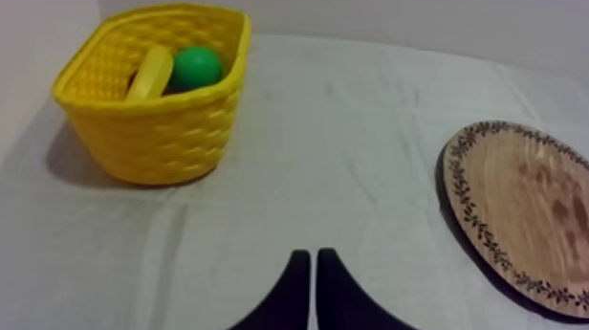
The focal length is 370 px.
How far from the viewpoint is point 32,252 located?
0.958ft

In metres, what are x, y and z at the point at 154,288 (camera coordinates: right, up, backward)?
(-0.118, -0.103, -0.283)

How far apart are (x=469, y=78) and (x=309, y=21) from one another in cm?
29.6

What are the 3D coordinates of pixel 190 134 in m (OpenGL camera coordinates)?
(-0.091, 0.027, -0.315)

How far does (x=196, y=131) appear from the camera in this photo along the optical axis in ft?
1.04

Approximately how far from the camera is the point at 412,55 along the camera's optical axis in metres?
0.61

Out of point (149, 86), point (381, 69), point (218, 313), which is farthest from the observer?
point (381, 69)

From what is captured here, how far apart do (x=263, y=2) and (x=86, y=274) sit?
20.17 inches

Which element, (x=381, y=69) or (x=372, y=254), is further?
(x=381, y=69)

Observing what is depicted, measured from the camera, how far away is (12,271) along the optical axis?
0.27 m

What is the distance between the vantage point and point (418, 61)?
594 mm

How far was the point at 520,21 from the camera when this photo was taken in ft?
1.92

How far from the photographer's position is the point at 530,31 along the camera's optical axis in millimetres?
595

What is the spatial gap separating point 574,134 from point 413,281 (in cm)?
43.3

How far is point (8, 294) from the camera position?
25.4cm

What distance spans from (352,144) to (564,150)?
326mm

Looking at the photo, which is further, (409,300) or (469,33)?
(469,33)

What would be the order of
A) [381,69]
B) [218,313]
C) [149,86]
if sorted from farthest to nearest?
[381,69] → [149,86] → [218,313]

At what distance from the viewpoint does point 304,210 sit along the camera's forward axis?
13.94 inches

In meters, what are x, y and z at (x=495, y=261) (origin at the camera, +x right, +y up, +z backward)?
(0.190, -0.091, -0.305)

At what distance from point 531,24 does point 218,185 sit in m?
0.66

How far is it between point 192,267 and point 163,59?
0.24 meters

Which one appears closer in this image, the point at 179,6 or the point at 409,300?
the point at 409,300
